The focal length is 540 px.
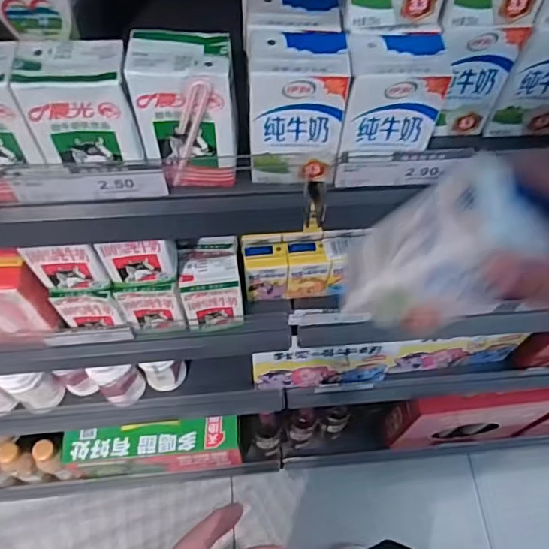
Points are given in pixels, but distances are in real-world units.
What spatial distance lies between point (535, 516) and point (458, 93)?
1200 millimetres

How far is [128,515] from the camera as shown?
1.305 metres

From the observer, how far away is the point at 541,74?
1.326 feet

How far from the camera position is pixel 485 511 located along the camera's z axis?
1312mm

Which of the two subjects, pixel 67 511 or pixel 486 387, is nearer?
pixel 486 387

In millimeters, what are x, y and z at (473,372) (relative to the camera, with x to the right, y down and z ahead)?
(357, 175, 959)

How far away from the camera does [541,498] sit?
4.118ft

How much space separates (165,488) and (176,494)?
0.103 ft

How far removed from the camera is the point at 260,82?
0.344m

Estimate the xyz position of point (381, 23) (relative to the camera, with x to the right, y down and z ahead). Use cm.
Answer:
(7.2, -16.9, 35.9)

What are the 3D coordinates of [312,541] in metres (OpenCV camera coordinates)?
(0.093, 0.646, 1.314)

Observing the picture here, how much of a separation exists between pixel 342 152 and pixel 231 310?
28.7 cm

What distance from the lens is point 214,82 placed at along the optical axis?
1.110 ft

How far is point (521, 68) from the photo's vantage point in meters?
0.397

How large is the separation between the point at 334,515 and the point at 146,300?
97.9cm

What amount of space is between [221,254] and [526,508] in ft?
3.609

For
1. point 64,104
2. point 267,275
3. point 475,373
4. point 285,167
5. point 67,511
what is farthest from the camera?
point 67,511

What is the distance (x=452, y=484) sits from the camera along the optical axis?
134.2 cm

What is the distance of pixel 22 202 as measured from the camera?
1.361 feet

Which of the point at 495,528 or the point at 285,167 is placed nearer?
the point at 285,167

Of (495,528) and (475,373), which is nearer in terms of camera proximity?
(475,373)

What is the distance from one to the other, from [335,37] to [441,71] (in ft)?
0.242

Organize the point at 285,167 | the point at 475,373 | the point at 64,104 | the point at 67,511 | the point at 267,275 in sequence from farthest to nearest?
the point at 67,511
the point at 475,373
the point at 267,275
the point at 285,167
the point at 64,104
